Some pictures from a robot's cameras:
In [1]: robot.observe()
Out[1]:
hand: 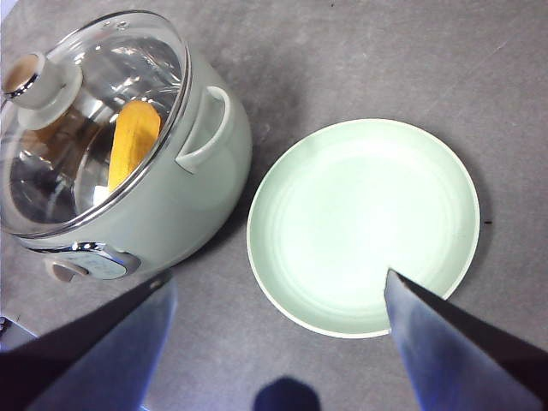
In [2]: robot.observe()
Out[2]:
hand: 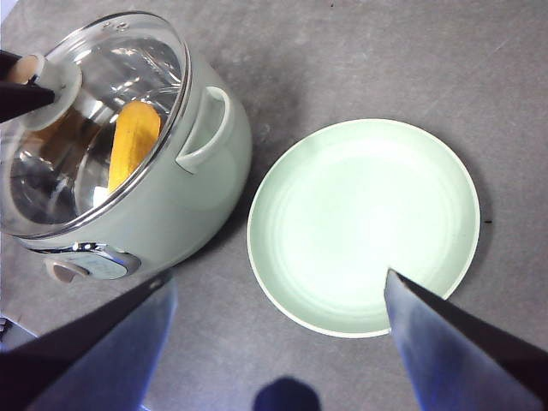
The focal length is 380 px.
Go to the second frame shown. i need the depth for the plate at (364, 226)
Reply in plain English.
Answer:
It's roughly 353 mm from the lens.
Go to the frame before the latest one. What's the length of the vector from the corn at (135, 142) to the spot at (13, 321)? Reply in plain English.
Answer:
About 295 mm apart.
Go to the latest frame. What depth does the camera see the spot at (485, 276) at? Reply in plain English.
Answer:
The depth is 303 mm.
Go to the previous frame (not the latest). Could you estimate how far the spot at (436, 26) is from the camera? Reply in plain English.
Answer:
416 mm, roughly.
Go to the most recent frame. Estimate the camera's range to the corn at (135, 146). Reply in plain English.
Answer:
392 mm.
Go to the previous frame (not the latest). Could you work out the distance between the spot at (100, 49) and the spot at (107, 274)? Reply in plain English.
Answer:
I get 237 mm.
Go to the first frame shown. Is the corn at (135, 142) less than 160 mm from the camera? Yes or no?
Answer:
no
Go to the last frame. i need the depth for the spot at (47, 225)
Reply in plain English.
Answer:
341 mm.
